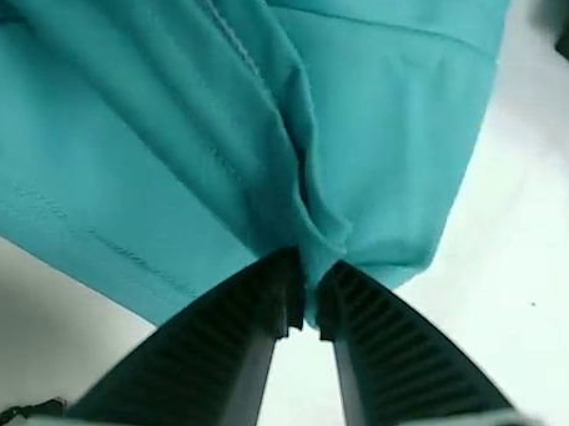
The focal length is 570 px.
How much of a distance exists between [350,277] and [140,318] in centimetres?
9.6

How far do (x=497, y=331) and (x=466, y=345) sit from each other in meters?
0.012

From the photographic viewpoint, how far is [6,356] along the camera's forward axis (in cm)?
20.1

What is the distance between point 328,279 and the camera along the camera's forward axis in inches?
5.02

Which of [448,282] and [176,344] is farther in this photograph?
[448,282]

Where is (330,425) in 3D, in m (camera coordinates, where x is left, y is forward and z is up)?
(-0.017, 0.212, -0.078)

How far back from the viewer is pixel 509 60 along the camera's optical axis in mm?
164

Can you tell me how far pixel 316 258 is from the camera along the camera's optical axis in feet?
0.437

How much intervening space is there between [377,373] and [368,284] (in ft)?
0.099

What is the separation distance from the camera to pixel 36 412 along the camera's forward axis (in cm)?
20.5

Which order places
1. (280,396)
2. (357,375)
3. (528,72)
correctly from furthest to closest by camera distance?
(280,396) > (528,72) > (357,375)

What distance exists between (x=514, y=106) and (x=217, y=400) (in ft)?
0.424

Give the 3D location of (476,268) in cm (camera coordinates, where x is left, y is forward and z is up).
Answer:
(-6.5, 18.9, -1.9)

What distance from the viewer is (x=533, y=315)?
0.196m

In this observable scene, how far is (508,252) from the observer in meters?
0.187

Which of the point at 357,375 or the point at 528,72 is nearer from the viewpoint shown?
the point at 357,375

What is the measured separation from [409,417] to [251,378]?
0.101 ft

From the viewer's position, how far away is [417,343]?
0.101 meters

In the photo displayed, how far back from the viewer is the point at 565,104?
0.168 metres

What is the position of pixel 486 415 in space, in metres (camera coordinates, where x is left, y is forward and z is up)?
(-0.028, 0.080, -0.029)

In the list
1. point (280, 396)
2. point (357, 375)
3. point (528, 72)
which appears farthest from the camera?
point (280, 396)
